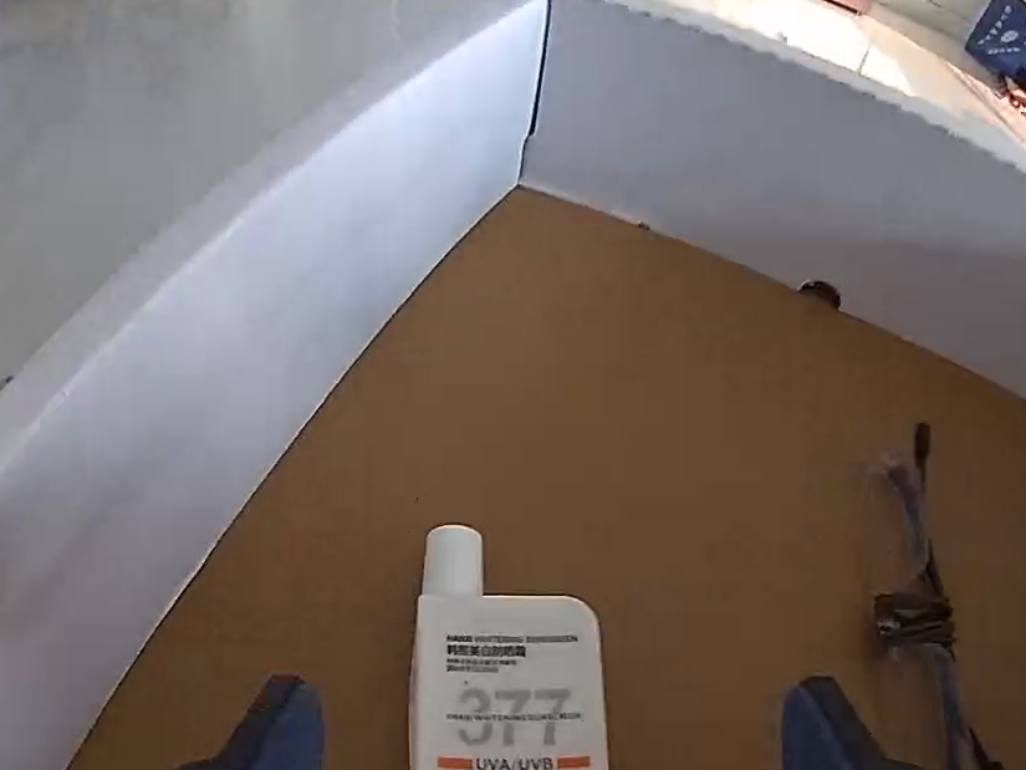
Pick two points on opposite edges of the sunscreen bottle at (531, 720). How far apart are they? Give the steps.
Real size ≈ 4.7 cm
Edges: (408, 724), (605, 718)
Apparent size = √((605 − 408)² + (724 − 718)²) = 197 px
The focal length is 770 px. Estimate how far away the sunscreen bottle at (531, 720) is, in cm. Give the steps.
Distance from the camera = focal length × real size / apparent size = 770 × 4.7 / 197 = 18.4 cm
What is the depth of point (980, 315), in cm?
26.0
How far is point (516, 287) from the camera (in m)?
0.272
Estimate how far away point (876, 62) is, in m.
1.721
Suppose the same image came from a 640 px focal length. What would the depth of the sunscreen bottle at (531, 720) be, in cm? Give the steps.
Distance from the camera = focal length × real size / apparent size = 640 × 4.7 / 197 = 15.3 cm
